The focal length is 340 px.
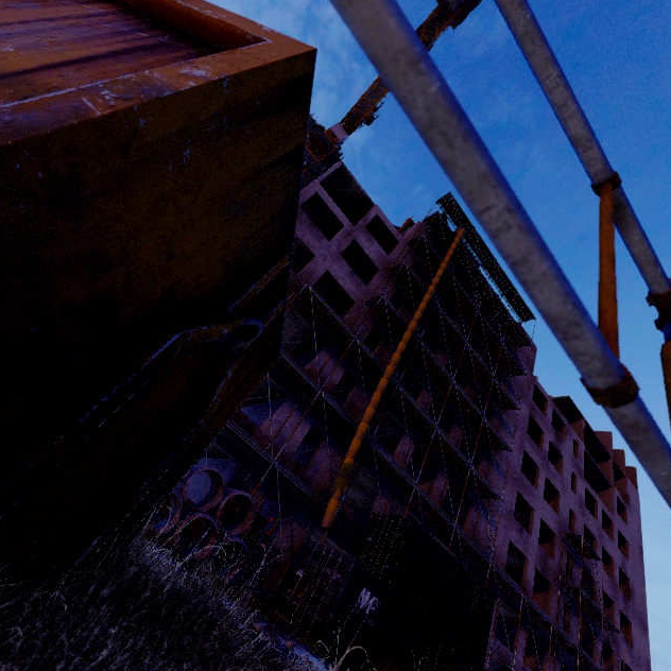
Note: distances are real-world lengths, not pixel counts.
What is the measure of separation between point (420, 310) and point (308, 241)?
8.56 m

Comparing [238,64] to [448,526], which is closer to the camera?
[238,64]

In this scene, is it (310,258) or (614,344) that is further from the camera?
(310,258)

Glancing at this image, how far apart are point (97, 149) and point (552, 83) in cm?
81

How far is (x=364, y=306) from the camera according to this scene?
2241 cm

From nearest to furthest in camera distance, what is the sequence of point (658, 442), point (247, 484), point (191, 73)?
point (658, 442)
point (191, 73)
point (247, 484)

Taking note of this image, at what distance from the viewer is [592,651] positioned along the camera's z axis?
29.2 metres

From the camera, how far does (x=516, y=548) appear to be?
1034 inches

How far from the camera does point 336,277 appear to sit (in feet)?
71.7

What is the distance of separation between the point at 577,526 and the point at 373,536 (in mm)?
29773

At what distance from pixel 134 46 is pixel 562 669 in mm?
42165

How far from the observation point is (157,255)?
35.6 inches

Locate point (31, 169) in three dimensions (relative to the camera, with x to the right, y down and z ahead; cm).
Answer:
(-50, -27, 56)

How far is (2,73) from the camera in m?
0.76

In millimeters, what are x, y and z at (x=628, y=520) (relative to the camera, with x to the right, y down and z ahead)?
(35096, 22259, 40813)

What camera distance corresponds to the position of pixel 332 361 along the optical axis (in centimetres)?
1993

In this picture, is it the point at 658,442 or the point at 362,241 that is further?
the point at 362,241

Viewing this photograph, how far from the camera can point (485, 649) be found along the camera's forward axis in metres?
14.1

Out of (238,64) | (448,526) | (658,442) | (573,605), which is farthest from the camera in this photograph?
(573,605)

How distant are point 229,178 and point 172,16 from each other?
0.62 meters

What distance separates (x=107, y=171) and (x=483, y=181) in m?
0.73

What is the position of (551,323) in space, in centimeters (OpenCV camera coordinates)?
(19, -1, 30)

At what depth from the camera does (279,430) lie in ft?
54.2
